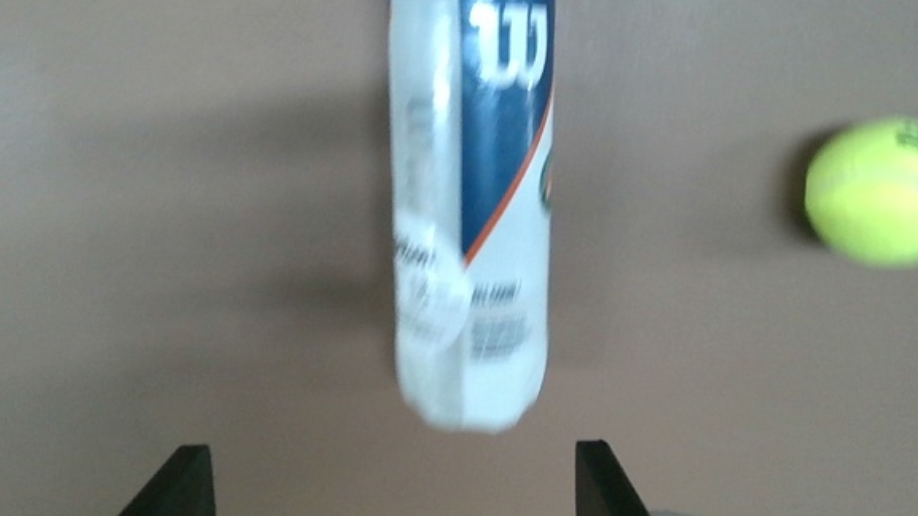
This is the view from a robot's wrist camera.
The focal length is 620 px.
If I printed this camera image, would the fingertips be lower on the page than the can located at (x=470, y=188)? Yes.
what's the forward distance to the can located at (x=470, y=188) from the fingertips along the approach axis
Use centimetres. Looking down the gripper's axis, the fingertips are behind the can located at (x=470, y=188) by 11.0 centimetres.
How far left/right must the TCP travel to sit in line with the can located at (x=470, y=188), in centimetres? Seen from the wrist camera, the can located at (x=470, y=188) is offset from the fingertips by 2.7 centimetres to the right.
